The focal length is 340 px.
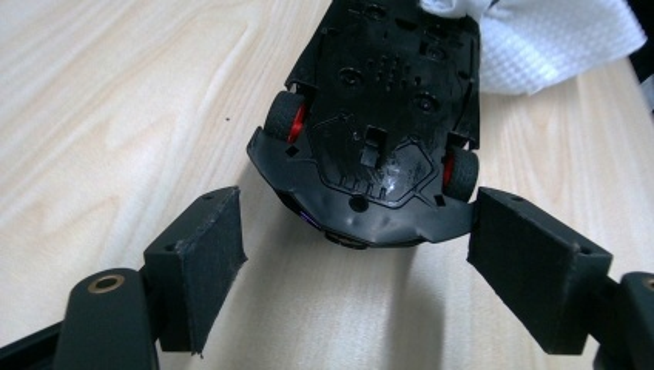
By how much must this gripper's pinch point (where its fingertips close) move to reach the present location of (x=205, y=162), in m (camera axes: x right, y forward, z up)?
(-0.057, 0.018, 0.015)

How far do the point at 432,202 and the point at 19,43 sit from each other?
0.19 metres

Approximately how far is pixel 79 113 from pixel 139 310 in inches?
4.76

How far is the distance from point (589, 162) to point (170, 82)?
201mm

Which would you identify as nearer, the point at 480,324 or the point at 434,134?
the point at 434,134

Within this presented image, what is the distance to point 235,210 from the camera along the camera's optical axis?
82 millimetres

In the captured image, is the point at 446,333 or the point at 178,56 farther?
the point at 178,56

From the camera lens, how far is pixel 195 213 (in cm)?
7.3

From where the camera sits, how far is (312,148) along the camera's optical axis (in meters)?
0.09

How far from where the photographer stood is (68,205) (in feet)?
0.38

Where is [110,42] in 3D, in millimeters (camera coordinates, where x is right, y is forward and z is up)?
(-103, 159, 68)

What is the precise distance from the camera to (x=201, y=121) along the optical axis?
0.14 meters

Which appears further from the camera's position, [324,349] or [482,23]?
[482,23]

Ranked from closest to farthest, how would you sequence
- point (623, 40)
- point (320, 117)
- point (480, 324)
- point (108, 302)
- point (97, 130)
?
point (108, 302), point (320, 117), point (480, 324), point (97, 130), point (623, 40)

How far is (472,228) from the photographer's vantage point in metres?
0.09

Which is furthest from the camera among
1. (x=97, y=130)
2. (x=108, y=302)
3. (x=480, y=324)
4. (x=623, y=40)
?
(x=623, y=40)

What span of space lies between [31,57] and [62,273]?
4.22 inches

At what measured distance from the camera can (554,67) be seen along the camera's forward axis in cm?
16.2

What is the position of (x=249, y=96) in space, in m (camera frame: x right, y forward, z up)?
(-0.035, 0.152, 0.040)

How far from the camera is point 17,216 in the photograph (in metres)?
0.11

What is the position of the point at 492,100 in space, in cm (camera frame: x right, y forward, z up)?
(8.8, 17.4, 4.4)

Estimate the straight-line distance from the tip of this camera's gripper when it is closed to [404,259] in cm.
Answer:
2.8

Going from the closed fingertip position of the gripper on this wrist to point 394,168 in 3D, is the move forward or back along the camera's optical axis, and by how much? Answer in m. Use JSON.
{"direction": "back", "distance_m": 0.028}

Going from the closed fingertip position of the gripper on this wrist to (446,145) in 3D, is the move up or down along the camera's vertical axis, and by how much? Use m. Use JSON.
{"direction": "up", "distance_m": 0.018}

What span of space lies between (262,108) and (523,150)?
0.406ft

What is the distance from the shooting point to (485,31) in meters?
0.15

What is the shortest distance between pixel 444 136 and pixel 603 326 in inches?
2.10
